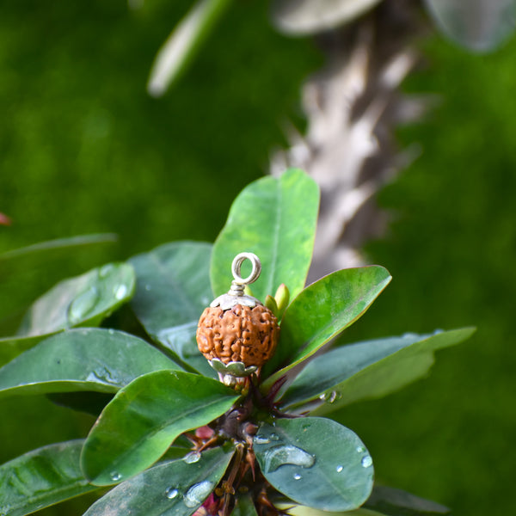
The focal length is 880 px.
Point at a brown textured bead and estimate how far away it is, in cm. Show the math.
Position in the image: (238, 334)
Endpoints: (197, 333), (278, 335)
Size in the image = √((278 - 197)² + (335 - 333)²) = 81 px
Physical size ≈ 1.6 cm
Depth = focal length · physical size / size in the image = 880 · 1.6 / 81 = 17.4 cm
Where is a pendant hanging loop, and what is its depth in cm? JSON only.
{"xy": [236, 273], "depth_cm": 18.7}
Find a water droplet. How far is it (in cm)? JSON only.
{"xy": [286, 457], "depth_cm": 16.9}
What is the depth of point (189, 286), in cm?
22.0
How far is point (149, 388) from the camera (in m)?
0.168
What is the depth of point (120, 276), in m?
0.209
